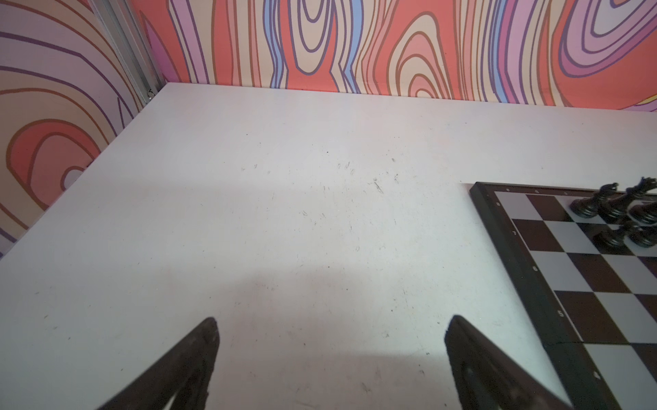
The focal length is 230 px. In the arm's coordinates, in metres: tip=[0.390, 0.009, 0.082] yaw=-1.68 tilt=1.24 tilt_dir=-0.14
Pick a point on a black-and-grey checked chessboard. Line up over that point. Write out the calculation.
Black-and-grey checked chessboard: at (587, 286)
Spot straight below the gripper: (318, 371)
Error right in the picture ≈ 0.205 m
Error up in the picture ≈ 0.048 m
Picture right, in the arm's axes = (cos(yaw), sin(yaw)) = (cos(-1.68), sin(-1.68)) = (-0.109, -0.994)
Picture up, in the arm's axes = (-sin(yaw), cos(yaw)) = (0.994, -0.109)
Move = error right · picture right + error up · picture up = 0.205 · (-0.109, -0.994) + 0.048 · (0.994, -0.109) = (0.025, -0.209) m
New position = tip + move = (0.390, 0.009) + (0.025, -0.209) = (0.415, -0.200) m
Length of the move = √(0.025² + (-0.209)²) = 0.210 m
Already lined up (within 0.02 m)? 0.210 ≥ 0.02, so no
